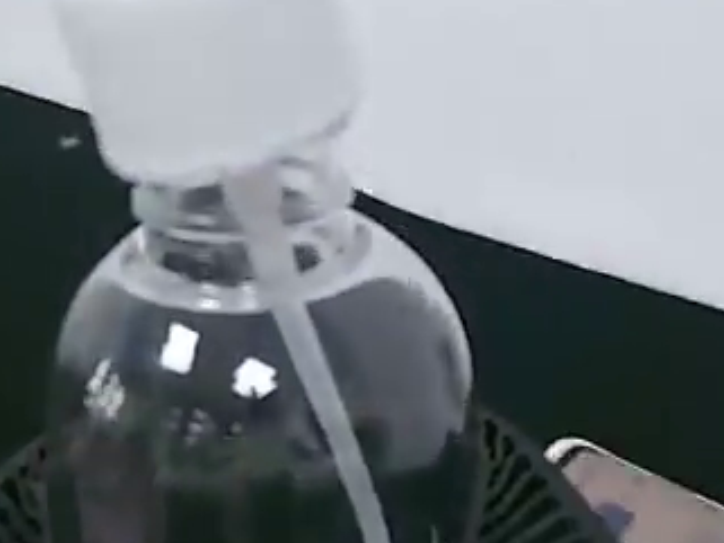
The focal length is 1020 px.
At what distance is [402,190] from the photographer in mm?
371

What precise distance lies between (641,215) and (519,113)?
52 mm

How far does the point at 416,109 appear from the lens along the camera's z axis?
1.178ft

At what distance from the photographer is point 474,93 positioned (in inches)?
13.67

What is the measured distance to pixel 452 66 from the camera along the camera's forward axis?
348mm

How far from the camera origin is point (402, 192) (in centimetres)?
37.1

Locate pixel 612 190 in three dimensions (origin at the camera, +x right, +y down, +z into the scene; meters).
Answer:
(0.082, -0.027, 0.337)

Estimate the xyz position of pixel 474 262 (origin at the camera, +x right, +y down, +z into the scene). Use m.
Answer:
(0.037, -0.003, 0.335)

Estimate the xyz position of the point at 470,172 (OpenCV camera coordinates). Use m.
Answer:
(0.038, -0.035, 0.357)

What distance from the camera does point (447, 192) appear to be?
363 millimetres

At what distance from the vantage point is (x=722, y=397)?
285 millimetres

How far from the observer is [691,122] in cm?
31.9

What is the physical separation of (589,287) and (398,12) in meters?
0.114

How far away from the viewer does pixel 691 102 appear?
317 millimetres
